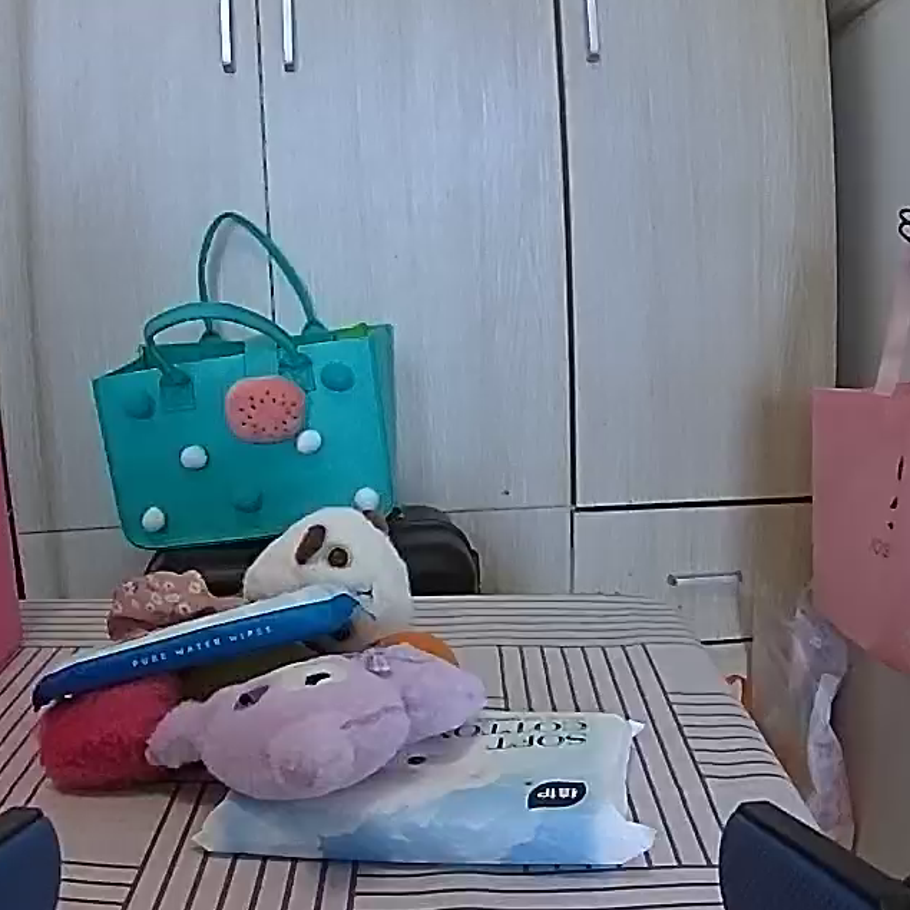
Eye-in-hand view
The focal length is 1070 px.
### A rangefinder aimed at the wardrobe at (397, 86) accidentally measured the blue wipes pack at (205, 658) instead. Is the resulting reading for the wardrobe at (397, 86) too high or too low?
Too low.

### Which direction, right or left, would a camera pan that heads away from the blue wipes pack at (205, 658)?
Right.

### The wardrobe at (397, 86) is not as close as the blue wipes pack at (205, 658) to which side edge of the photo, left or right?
Left.

